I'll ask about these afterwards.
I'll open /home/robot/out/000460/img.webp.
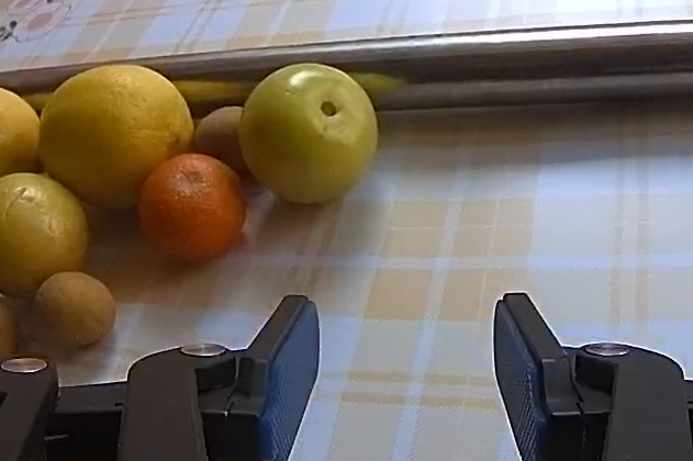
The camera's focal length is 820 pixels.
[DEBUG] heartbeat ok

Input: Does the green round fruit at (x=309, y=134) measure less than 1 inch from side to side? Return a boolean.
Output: False
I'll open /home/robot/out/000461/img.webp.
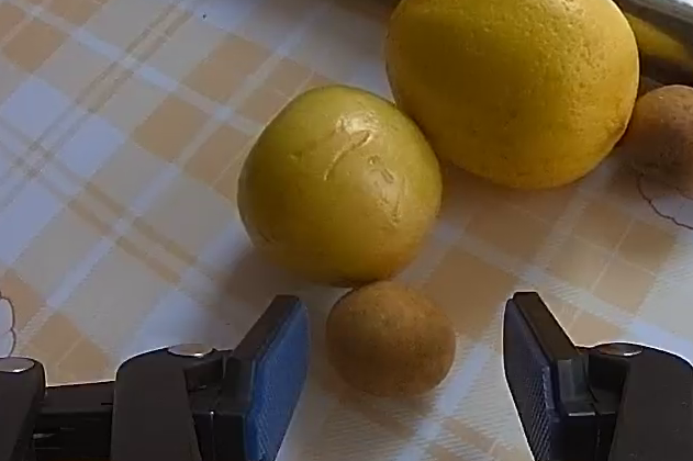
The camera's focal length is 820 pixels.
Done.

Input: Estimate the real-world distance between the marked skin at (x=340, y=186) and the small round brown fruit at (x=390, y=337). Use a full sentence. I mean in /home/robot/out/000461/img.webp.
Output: Between the marked skin at (x=340, y=186) and the small round brown fruit at (x=390, y=337), the distance is 1.3 inches.
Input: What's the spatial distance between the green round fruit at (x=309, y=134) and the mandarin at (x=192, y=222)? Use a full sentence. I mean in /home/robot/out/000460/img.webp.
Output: Going straight from the green round fruit at (x=309, y=134) to the mandarin at (x=192, y=222) covers 2.0 inches.
